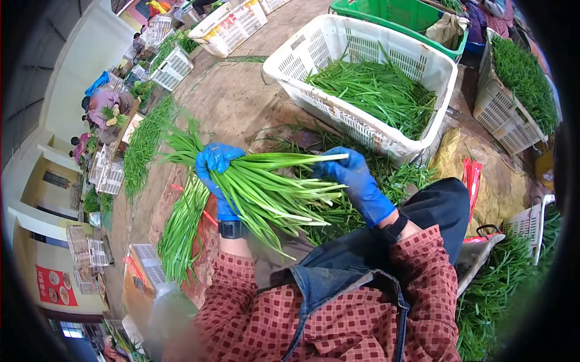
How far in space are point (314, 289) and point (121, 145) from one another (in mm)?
2773

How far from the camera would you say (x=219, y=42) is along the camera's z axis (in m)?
1.218

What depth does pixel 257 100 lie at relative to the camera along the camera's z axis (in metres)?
1.086

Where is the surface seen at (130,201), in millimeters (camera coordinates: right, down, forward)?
(-1591, 323, 1390)

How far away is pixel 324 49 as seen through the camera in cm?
81.7

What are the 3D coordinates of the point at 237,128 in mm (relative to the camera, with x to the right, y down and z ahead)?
(-288, -256, 1082)

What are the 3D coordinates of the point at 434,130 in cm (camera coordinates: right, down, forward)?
(40.6, -10.9, 37.5)

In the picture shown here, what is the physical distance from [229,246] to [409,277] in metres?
0.336

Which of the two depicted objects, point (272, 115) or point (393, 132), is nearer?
point (393, 132)

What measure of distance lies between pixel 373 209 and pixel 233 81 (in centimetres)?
130.5

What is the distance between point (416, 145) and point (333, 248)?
0.329 metres

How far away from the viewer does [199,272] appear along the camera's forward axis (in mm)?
523

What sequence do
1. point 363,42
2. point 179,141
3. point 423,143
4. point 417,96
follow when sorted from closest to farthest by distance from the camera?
1. point 179,141
2. point 423,143
3. point 417,96
4. point 363,42

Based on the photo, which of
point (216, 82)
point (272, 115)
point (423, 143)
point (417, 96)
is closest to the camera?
point (423, 143)

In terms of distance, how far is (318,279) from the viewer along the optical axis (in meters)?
0.259

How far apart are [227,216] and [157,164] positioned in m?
1.447

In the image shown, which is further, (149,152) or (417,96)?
(149,152)

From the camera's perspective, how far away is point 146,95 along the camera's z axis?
1934 millimetres

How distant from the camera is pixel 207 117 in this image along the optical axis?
1201 millimetres

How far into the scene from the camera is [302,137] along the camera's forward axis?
0.874m

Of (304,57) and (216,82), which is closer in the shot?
(304,57)

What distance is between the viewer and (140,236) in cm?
121.8

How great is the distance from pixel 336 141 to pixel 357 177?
553mm
